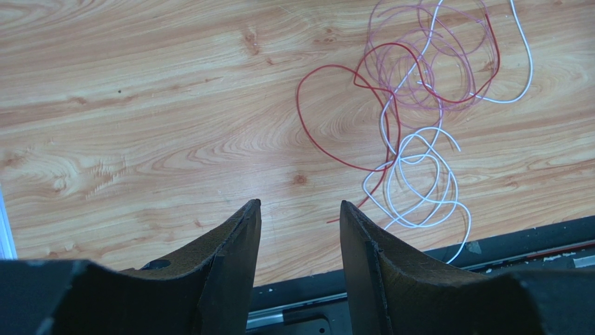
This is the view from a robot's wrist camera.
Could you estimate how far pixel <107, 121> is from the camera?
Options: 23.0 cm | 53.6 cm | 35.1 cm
35.1 cm
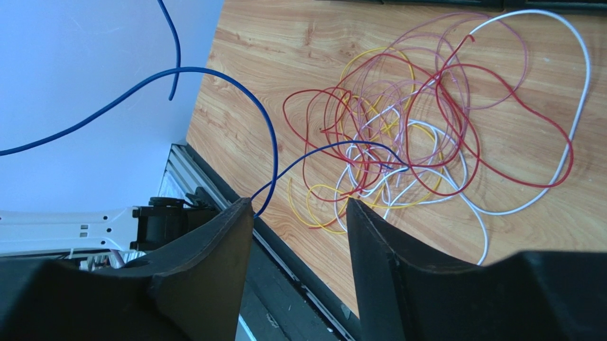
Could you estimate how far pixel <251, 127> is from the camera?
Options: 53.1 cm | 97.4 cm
53.1 cm
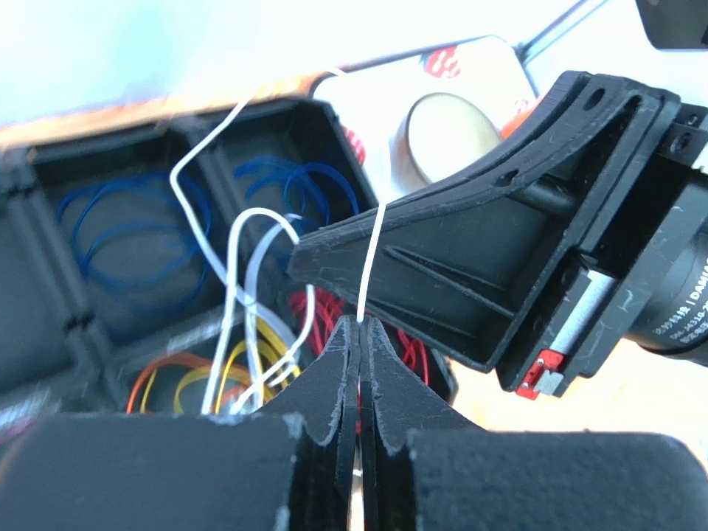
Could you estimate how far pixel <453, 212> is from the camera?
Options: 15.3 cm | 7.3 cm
15.3 cm
